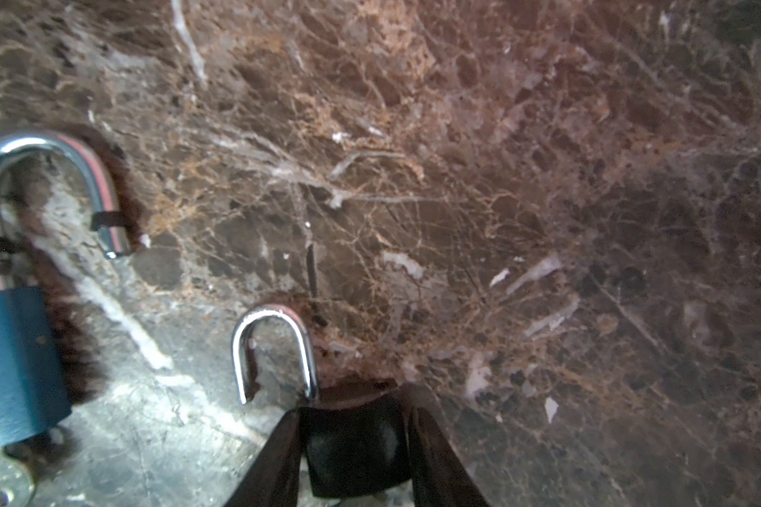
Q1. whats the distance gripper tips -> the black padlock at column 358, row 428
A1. 0.009 m.

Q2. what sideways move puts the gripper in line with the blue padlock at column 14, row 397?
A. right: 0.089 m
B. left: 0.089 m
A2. B.

